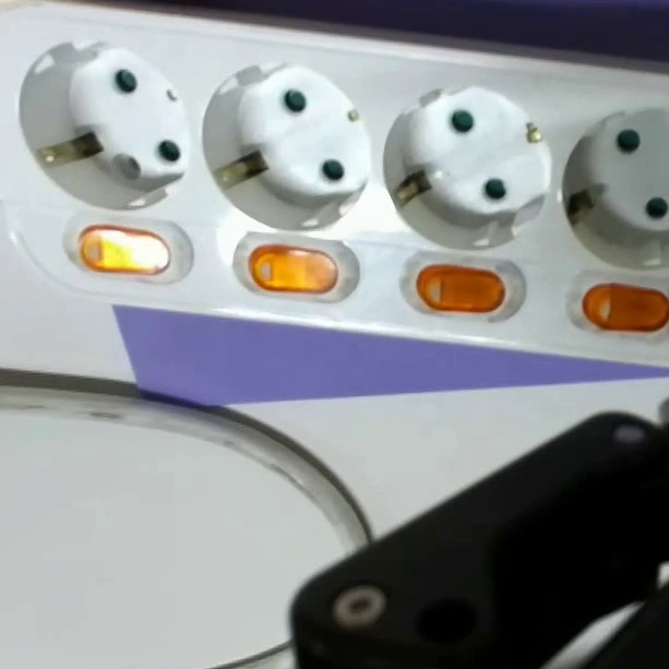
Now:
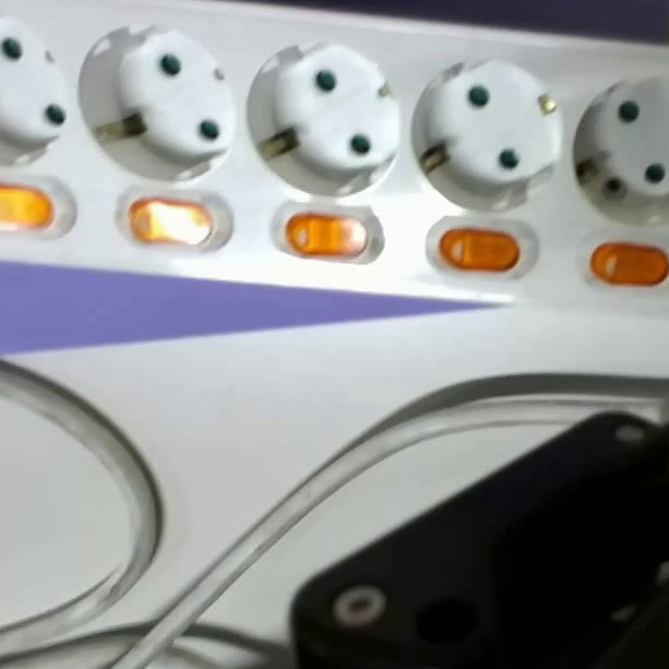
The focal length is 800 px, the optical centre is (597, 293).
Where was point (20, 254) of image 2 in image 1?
[296, 319]
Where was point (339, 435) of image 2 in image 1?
hidden
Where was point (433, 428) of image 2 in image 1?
out of view
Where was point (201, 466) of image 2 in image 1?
hidden
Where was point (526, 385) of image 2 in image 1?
out of view
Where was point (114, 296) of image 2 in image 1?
[355, 351]
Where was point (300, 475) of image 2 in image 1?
hidden
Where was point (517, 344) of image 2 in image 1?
out of view
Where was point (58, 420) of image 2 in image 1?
[287, 476]
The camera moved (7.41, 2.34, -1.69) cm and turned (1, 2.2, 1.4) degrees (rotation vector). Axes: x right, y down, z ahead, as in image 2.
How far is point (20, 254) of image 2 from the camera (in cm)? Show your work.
Match in image 1: (296, 319)
Lens distortion: small
Corrected for the turn = (296, 319) rotated by (-1, -2.2, -1.4) degrees = (261, 341)
Parallax in x = 261 − 20 = 241 px
Pixels from centre = 261 − 597 = -336 px
Depth = (focal length × move right − pixels from centre × move ahead) / parallax = (800 × 7.41 − (-336) × (-1.69)) / 241 = (5928 − 567.84) / 241 = 5360.16 / 241 = 22.2 cm
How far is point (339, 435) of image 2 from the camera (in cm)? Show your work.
Match in image 1: hidden, so can't triangulate
Estimated depth ≈ 28.3 cm
